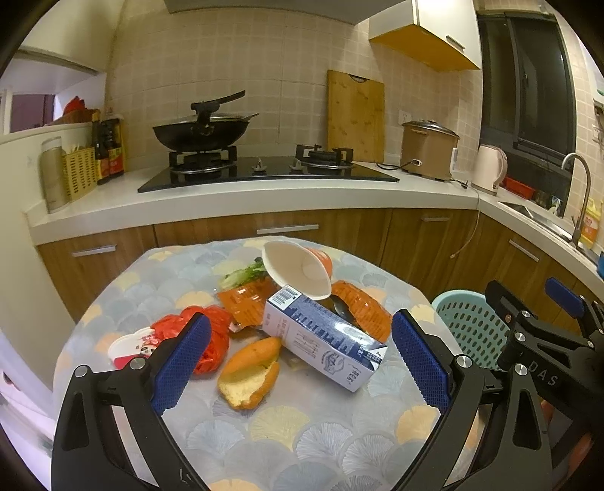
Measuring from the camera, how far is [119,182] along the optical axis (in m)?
0.560

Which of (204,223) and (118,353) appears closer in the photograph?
(118,353)

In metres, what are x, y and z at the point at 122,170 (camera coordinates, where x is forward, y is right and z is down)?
(0.676, -0.714, -0.318)

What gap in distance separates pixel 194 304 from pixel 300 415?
0.210 m

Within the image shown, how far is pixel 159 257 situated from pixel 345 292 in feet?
1.117

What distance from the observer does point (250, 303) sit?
284mm

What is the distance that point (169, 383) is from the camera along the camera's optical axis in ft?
0.216

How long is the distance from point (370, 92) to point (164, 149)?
98.8cm

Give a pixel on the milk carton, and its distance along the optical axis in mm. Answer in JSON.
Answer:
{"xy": [321, 336], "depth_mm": 210}

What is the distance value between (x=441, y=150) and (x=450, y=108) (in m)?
0.541

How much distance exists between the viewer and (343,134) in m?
0.956

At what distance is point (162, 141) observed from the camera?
1.754ft

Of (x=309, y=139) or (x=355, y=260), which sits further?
(x=309, y=139)

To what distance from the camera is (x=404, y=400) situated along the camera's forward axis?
20.1cm

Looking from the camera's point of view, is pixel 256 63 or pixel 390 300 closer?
pixel 390 300

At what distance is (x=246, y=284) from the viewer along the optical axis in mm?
314

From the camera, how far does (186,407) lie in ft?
0.578

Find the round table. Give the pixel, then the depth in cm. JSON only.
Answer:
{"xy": [264, 431], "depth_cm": 17.0}

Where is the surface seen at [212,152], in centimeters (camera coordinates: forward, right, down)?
(65.9, -28.7, -31.4)

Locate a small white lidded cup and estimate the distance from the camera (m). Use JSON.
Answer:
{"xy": [130, 346], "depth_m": 0.188}
